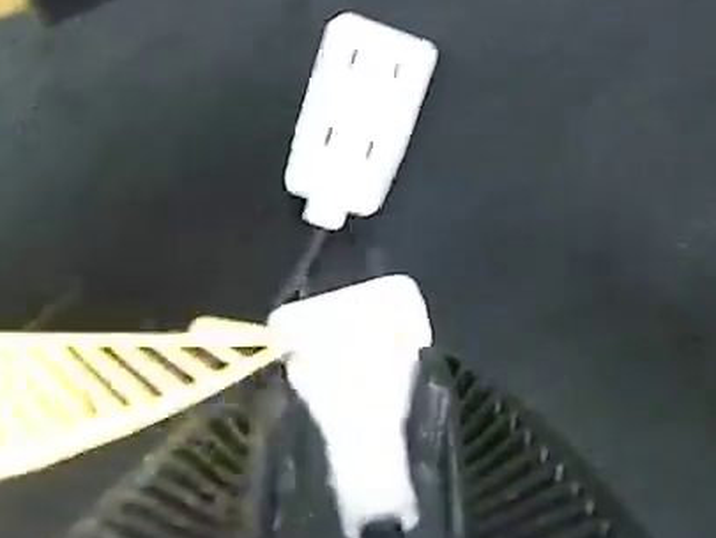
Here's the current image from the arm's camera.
white two-prong plug (x, y)	(356, 345)
lens-to-white outlet socket at (365, 115) distance	22.8 centimetres
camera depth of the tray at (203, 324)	Not in the image
the spot at (547, 399) to the spot at (115, 535) dist	19.8 centimetres
range the spot at (529, 478) to the spot at (653, 391)	18.3 centimetres
